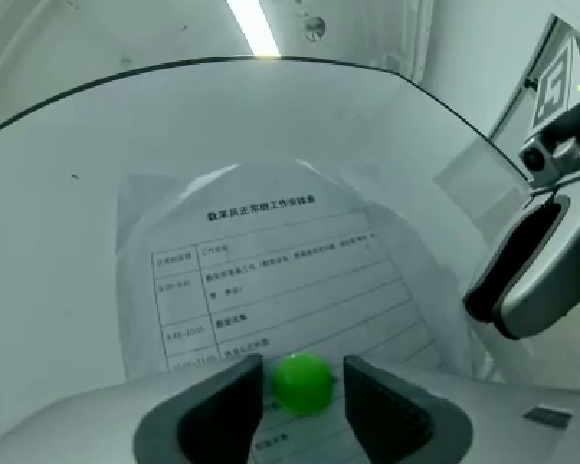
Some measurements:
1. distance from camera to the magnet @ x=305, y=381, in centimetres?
8.8 cm
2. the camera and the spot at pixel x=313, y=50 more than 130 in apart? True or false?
false
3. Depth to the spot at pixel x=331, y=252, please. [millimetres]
141 mm
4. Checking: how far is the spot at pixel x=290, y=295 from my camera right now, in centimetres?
12.1 cm
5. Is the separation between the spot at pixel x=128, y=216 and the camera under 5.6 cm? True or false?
false
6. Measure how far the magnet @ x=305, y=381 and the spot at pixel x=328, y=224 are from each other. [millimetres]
102 mm
